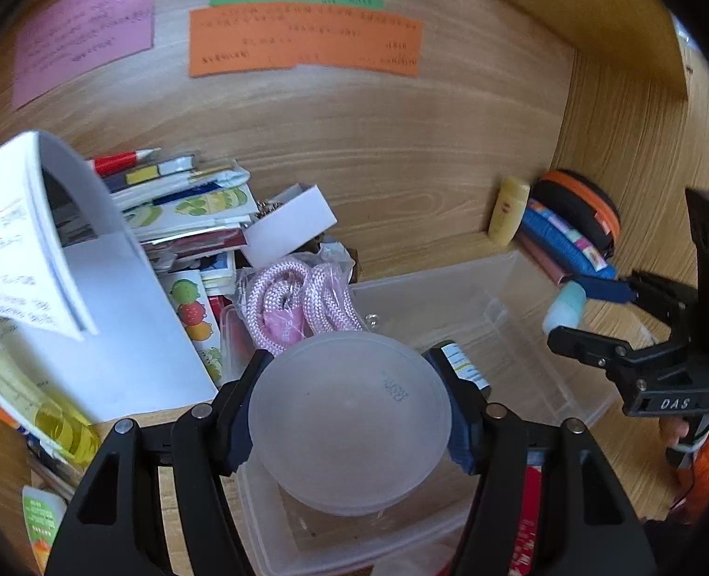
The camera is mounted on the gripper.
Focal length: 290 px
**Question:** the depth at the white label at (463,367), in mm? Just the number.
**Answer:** 182

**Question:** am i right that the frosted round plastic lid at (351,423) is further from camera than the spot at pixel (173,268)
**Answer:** No.

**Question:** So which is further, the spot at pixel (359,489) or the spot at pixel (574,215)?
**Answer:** spot at pixel (574,215)

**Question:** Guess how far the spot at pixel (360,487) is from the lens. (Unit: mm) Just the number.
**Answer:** 64

